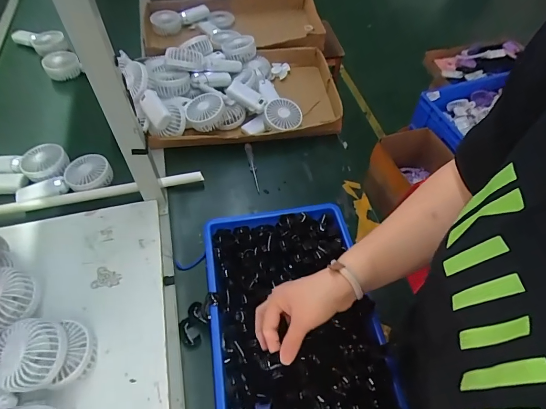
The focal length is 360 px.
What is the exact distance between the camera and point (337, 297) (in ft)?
1.375

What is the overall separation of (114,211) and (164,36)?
65.9cm

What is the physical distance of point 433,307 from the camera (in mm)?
275

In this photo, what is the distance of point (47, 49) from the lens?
0.956 m

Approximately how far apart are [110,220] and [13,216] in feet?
0.675

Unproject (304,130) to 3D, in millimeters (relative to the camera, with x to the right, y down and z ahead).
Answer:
(70, -167, 806)

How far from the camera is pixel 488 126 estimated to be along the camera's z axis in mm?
408

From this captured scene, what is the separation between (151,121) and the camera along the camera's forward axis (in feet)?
2.491

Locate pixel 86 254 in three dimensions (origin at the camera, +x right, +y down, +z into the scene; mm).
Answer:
(-320, 86, 614)

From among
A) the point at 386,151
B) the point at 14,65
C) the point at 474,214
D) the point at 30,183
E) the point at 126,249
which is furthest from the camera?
the point at 386,151

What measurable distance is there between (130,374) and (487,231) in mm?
496

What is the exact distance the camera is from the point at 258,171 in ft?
2.540

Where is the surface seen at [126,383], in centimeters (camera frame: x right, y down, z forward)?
(-20.6, 25.3, 50.4)

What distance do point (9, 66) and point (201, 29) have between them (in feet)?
1.947

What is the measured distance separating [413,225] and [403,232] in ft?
0.048

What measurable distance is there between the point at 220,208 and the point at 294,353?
365 millimetres

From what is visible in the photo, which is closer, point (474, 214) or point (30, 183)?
point (474, 214)

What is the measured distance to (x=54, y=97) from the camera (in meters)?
1.232

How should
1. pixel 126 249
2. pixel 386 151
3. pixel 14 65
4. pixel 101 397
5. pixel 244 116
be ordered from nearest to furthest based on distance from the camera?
pixel 101 397 → pixel 126 249 → pixel 244 116 → pixel 14 65 → pixel 386 151

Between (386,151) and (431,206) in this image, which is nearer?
(431,206)

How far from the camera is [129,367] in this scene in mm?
517

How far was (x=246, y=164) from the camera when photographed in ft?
2.553

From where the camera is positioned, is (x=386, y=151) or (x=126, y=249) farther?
(x=386, y=151)
